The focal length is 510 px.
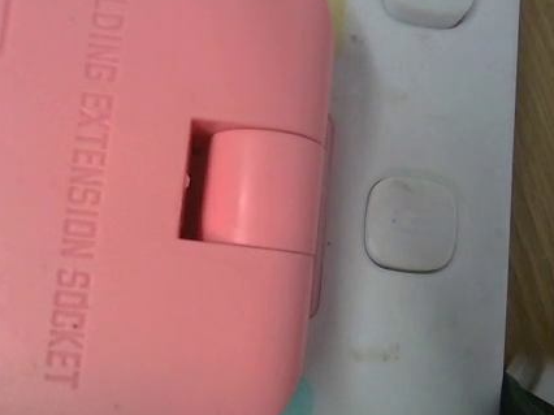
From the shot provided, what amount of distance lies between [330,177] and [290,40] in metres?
0.024

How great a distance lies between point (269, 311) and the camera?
0.193 ft

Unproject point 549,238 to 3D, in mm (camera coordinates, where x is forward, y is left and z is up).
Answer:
(121, -63, -7)

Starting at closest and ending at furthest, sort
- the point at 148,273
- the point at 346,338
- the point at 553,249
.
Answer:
the point at 148,273, the point at 346,338, the point at 553,249

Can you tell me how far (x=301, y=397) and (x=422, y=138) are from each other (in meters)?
0.045

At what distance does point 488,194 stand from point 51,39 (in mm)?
69

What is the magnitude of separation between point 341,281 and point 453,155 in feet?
0.093

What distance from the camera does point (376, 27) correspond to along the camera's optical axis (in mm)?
86

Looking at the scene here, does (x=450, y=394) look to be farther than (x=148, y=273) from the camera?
Yes

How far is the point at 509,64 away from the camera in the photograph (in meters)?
0.091

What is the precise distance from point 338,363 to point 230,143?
3.8cm

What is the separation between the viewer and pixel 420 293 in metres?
0.081

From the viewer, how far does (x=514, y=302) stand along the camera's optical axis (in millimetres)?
117

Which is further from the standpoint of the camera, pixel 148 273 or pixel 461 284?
pixel 461 284

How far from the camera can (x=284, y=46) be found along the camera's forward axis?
0.208 feet

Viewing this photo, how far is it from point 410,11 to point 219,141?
0.046 meters

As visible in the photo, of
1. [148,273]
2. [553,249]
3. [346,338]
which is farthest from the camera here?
[553,249]

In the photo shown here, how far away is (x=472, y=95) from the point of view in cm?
8.8

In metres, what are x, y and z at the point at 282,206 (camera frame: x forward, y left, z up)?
(0.061, -0.001, 0.000)

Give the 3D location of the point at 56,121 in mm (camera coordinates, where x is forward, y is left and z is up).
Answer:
(57, 25, 10)

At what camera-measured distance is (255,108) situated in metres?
0.061

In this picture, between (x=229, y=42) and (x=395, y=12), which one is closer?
(x=229, y=42)

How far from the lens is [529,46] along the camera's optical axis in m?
0.128
